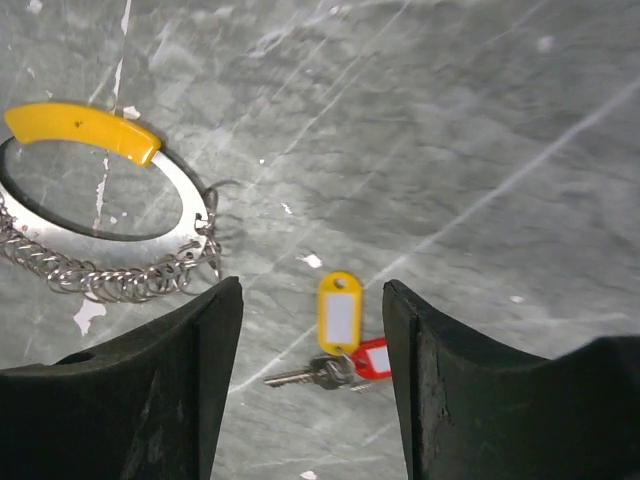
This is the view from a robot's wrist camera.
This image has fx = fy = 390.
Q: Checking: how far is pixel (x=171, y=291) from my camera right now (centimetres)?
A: 22.1 cm.
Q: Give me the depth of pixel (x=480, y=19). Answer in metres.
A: 0.143 m.
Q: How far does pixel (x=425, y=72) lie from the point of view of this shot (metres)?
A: 0.154 m.
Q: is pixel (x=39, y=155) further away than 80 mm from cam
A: Yes.
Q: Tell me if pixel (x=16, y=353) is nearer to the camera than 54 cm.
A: Yes.
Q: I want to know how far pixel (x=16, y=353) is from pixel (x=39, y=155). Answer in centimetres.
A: 15.5 cm.
